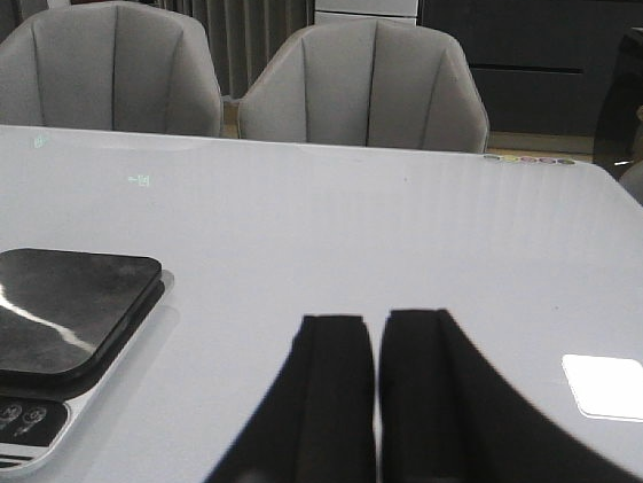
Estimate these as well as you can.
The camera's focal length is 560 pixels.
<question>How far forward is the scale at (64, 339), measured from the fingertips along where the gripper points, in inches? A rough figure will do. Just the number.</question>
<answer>8</answer>
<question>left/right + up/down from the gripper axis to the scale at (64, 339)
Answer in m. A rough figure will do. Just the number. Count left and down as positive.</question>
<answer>0.19, 0.14</answer>
